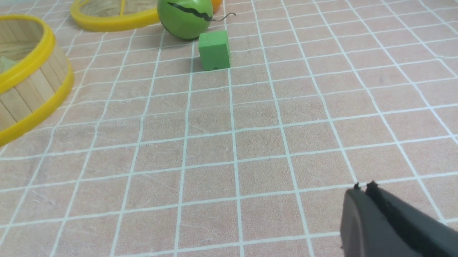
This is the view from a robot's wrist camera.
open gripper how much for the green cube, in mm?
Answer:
About 36 mm.
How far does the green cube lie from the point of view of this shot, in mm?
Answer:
About 399 mm.
